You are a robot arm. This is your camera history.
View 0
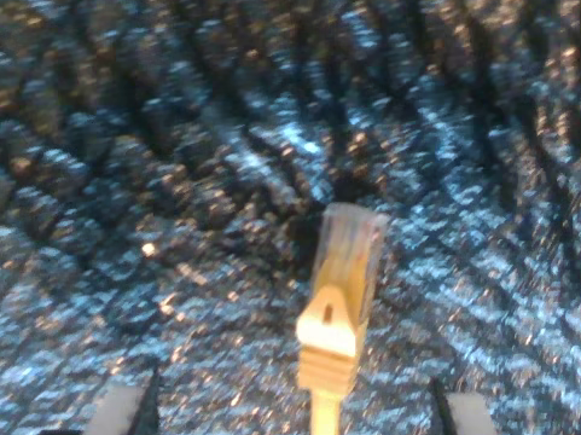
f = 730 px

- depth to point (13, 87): 12.8 cm.
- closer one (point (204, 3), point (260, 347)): Point (204, 3).
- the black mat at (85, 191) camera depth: 13.8 cm.
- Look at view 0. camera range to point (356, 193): 14.4 cm.
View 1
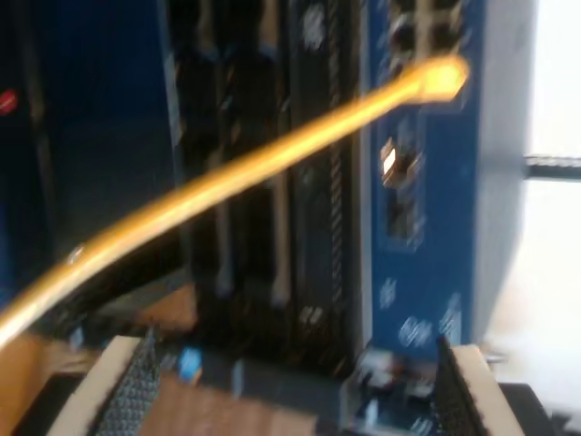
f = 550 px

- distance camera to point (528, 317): 80.0 cm.
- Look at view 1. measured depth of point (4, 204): 33.2 cm.
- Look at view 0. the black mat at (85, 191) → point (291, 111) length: 4.1 cm.
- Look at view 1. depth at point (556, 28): 57.3 cm.
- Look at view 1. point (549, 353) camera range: 80.8 cm.
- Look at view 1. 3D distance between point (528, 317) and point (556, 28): 41.3 cm.
